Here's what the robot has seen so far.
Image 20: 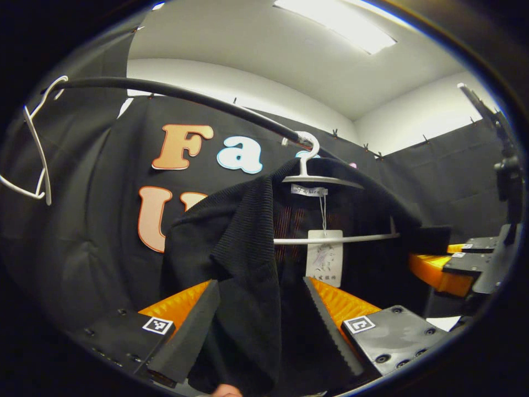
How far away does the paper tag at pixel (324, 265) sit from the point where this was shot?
approximately 206 millimetres
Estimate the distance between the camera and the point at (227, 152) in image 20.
approximately 851 millimetres
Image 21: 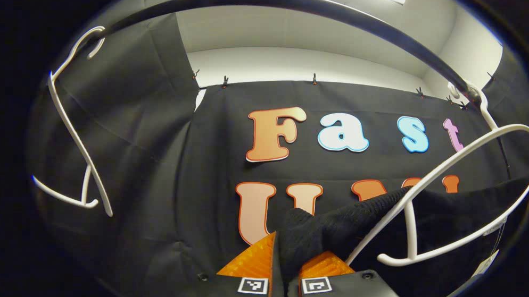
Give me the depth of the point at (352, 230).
approximately 118 millimetres
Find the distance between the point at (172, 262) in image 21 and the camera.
approximately 467 millimetres
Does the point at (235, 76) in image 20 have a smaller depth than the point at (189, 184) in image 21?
no
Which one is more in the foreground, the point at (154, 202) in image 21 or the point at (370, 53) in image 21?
the point at (154, 202) in image 21
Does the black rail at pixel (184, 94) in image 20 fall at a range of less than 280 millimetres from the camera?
yes
